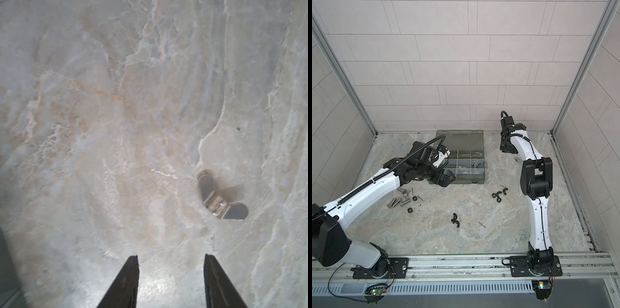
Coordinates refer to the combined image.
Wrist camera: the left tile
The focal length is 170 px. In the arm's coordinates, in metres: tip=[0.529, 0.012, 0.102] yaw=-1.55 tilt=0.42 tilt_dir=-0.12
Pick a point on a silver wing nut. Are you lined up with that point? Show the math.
Silver wing nut: pixel (221, 198)
Spot straight below the gripper: (163, 216)
Offset right in the image ≈ 0.059 m
Offset up in the image ≈ 0.016 m
Image right, in the arm's axes = (cos(yaw), sin(yaw)) = (cos(-1.55), sin(-1.55)) = (0.021, -1.000)
Image up, in the arm's axes = (-sin(yaw), cos(yaw)) = (1.000, 0.021)
Move = offset right * image right + offset up * image up = 0.059 * (0.021, -1.000) + 0.016 * (1.000, 0.021) = (0.017, -0.059) m
Target = tip + move = (0.529, 0.012) + (0.017, -0.059) = (0.546, -0.047) m
Length of the move = sqrt(0.017^2 + (-0.059)^2) = 0.061 m
Lined up (within 0.02 m)? 0.061 >= 0.02, so no
